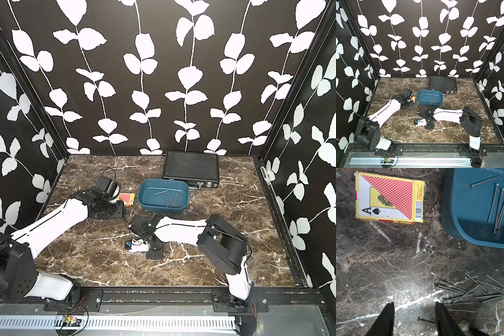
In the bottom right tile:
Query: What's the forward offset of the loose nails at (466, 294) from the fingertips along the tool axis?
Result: approx. 0.090 meters
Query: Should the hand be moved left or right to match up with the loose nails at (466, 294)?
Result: right
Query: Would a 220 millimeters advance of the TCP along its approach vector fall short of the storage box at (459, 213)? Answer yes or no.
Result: no
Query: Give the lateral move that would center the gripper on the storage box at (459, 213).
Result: 0.089 meters to the right
